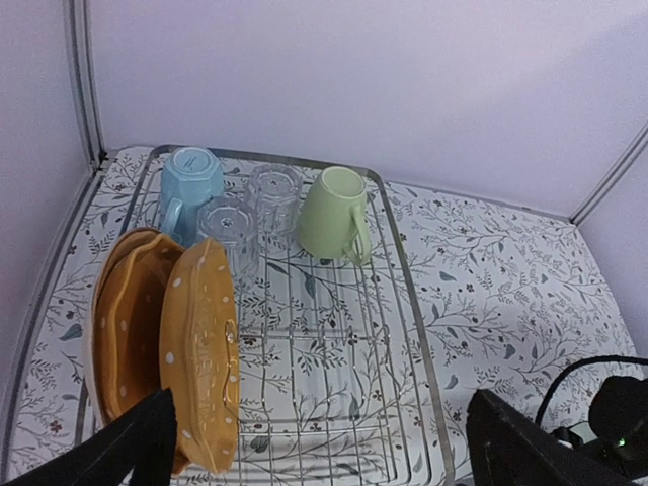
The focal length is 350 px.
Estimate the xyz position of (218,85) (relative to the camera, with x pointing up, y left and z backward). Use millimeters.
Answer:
(240, 161, -490)

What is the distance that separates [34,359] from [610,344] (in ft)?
3.213

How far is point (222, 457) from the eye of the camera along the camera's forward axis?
0.229 meters

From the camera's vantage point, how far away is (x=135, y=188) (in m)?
0.485

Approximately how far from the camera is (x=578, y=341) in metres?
0.512

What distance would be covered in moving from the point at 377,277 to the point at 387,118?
0.902 feet

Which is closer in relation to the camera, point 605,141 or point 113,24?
point 113,24

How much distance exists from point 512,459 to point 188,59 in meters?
0.559

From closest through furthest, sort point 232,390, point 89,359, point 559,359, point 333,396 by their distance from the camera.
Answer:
point 89,359
point 232,390
point 333,396
point 559,359

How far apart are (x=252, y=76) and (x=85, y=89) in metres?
0.278

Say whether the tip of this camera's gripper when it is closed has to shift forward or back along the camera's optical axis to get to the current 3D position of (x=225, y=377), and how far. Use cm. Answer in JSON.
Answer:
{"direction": "forward", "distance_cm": 18.1}

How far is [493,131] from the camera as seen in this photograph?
23.31 inches

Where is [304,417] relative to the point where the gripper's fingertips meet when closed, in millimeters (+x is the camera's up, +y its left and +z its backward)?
(-145, 18, -250)

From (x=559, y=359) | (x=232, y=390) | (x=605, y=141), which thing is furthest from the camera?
(x=605, y=141)

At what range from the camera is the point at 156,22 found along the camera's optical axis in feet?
1.285

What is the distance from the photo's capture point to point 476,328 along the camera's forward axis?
0.478m

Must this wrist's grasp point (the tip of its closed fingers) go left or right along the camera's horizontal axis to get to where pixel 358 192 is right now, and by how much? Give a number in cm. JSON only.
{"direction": "right", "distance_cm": 4.4}

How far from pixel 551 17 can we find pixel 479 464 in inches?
25.25

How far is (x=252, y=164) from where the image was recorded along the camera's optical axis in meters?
0.586

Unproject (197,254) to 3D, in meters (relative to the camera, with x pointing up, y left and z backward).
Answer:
(-0.011, 0.084, -0.227)

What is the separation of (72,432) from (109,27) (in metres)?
0.533

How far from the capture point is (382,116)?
1.839 feet

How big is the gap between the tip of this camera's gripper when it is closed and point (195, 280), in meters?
0.138

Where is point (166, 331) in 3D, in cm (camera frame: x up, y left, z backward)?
(-5.5, 9.0, -18.4)

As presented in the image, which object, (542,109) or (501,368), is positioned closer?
(501,368)

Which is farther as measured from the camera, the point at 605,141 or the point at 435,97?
the point at 605,141

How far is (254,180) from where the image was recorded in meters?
0.395
